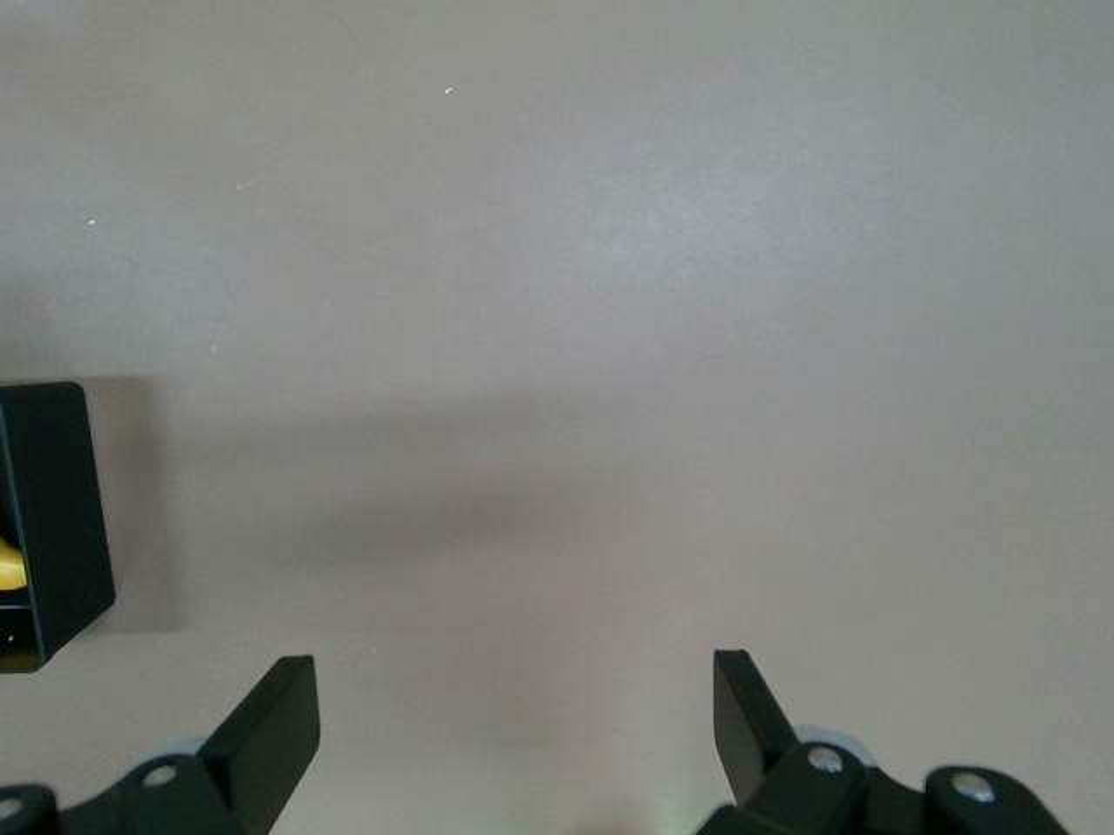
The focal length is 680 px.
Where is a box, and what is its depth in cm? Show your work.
Location: (53, 524)
Opposite edges: (58, 383), (58, 651)
Size in the image = 651 − 383 = 268 px
Physical size ≈ 22.8 cm
Distance from the camera = focal length × physical size ÷ size in the image = 680 × 22.8 ÷ 268 = 57.9 cm
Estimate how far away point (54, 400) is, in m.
0.569
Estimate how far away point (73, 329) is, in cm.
61.4
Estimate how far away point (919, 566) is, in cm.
61.6
